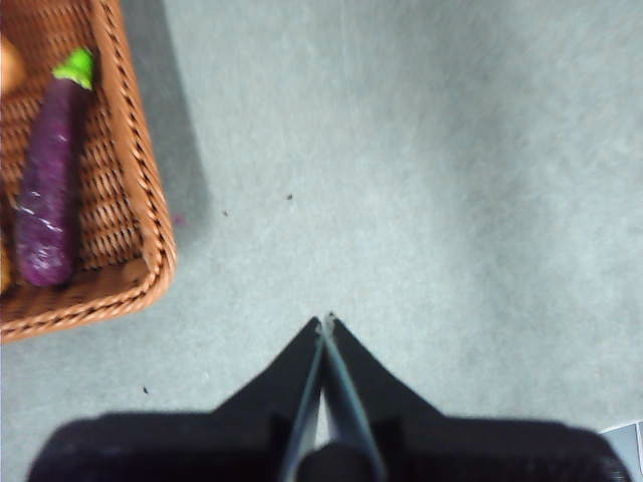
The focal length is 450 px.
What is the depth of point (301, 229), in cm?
36.3
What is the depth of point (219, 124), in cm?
35.7
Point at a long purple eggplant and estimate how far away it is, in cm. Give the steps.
Location: (49, 181)
Edges: (41, 287), (62, 64)
Size in pixels = √((62 − 41)² + (287 − 64)²) = 224 px
Real size ≈ 15.4 cm
Depth = focal length × real size / size in pixels = 450 × 15.4 / 224 = 30.9 cm
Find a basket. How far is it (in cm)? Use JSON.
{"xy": [132, 181], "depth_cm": 30.1}
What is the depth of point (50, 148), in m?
0.296
